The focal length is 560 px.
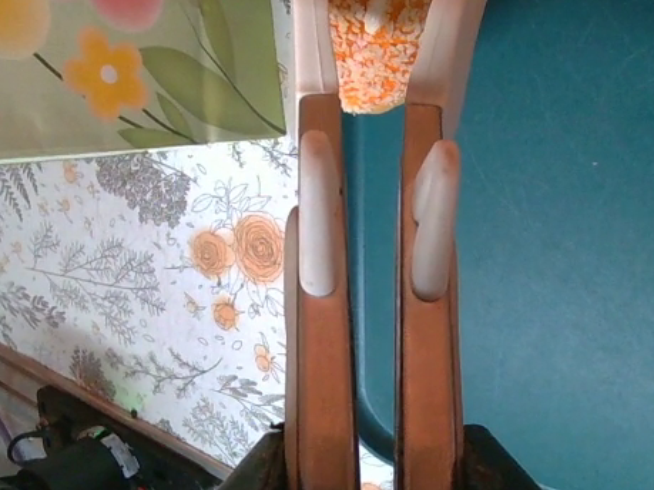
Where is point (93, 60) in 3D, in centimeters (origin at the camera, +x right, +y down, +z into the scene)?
(-8.1, -6.4, 20.0)

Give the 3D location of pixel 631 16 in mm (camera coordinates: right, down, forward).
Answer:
(104, -78, 185)

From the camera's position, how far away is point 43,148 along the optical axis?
189mm

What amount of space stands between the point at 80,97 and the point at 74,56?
0.044 feet

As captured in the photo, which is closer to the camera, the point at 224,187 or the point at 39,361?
the point at 224,187

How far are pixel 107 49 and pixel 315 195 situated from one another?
157 mm

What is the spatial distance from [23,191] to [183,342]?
0.192 metres

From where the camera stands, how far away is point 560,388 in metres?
0.225

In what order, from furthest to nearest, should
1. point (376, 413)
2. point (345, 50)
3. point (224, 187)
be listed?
1. point (224, 187)
2. point (376, 413)
3. point (345, 50)

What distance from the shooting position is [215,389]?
36.4 cm

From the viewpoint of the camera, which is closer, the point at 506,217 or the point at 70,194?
the point at 506,217

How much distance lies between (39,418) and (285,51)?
0.419 meters

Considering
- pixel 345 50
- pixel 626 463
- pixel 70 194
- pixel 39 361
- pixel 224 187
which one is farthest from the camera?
pixel 39 361

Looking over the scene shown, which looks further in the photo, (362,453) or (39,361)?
(39,361)

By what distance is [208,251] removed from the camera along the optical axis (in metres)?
0.340

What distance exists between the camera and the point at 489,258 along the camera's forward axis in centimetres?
23.2

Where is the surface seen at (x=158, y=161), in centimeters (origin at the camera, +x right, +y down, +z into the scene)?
(-10.2, -5.1, 34.8)

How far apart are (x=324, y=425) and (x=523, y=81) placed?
6.89 inches

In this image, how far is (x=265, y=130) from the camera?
0.277 m

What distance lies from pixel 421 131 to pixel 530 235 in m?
0.146

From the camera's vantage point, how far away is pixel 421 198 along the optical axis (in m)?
0.083

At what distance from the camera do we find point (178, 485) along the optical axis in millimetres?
390

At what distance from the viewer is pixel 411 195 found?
0.282 ft
